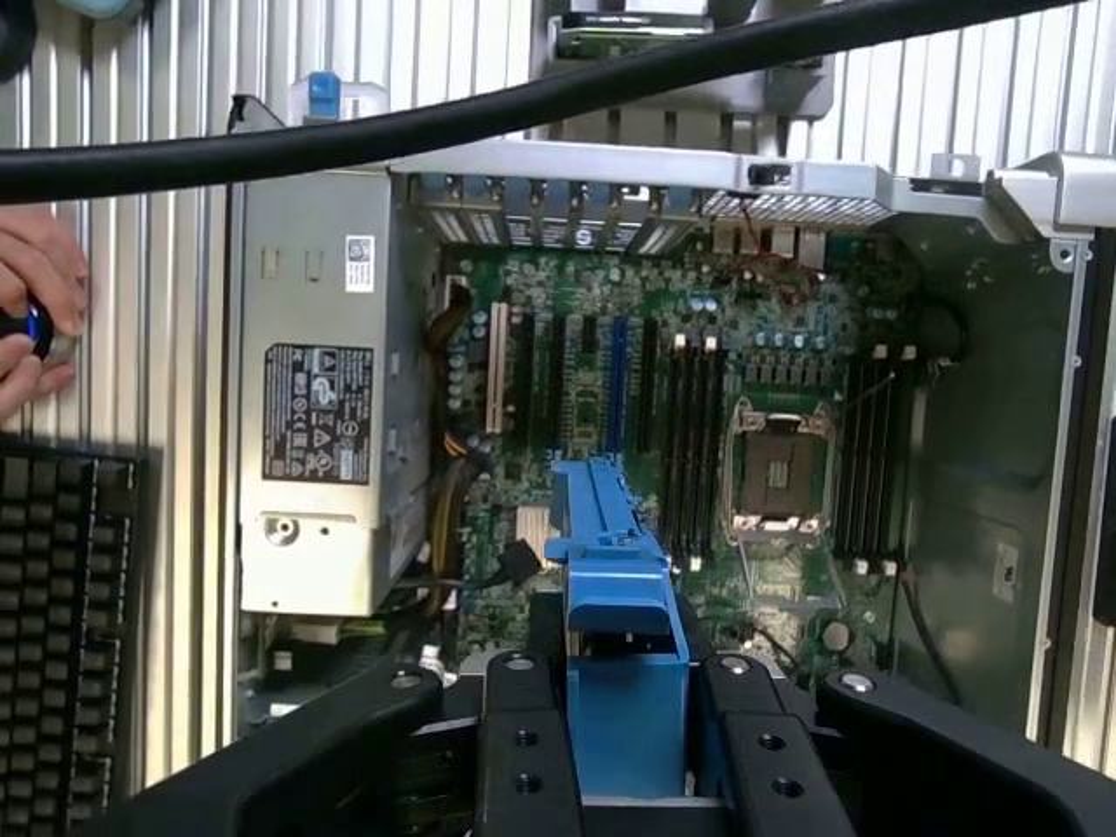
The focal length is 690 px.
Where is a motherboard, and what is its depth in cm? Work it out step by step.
Position in the image: (741, 379)
Opposite edges: (456, 450), (901, 457)
Apparent span = √((901 − 456)² + (457 − 450)²) = 445 px
Real span ≈ 30.8 cm
Distance = focal length × real span ÷ apparent span = 690 × 30.8 ÷ 445 = 47.8 cm
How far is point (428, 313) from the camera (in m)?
0.42
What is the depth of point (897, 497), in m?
0.48
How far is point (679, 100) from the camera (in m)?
0.47
